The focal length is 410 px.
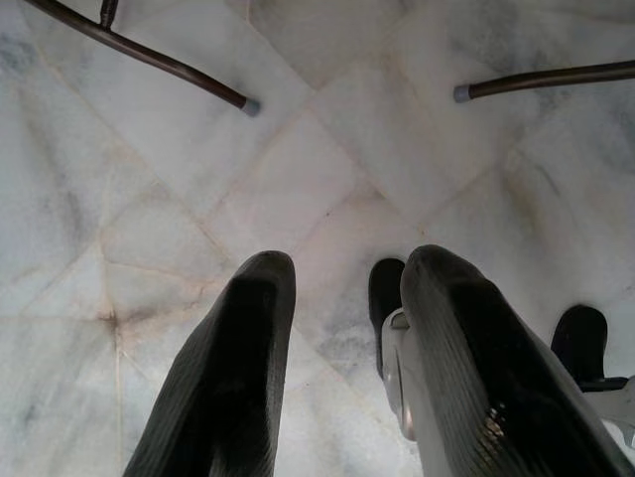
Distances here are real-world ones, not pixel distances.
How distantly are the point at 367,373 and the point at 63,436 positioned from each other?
0.532 metres

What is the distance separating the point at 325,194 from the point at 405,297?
0.573m

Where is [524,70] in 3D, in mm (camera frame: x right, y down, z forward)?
(338, -274, 661)

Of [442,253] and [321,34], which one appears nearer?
[442,253]

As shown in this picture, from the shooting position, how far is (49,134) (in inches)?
28.21

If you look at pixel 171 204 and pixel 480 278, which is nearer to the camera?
pixel 480 278

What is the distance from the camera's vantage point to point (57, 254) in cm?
70.4

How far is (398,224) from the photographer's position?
0.658 meters

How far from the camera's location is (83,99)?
715 millimetres

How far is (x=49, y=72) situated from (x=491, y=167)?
0.783m

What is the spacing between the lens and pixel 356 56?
677mm

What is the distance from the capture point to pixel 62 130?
715 mm

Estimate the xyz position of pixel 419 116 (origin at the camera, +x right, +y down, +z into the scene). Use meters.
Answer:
(0.166, -0.198, 0.665)

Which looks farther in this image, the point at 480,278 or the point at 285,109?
the point at 285,109

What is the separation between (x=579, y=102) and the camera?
0.655 metres

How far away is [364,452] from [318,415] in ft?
0.304

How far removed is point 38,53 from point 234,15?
1.187ft

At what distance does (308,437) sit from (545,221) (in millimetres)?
517

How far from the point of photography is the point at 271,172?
67.6 cm

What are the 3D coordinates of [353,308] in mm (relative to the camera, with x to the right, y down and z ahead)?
(57, 114, 656)

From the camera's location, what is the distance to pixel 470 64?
666 millimetres
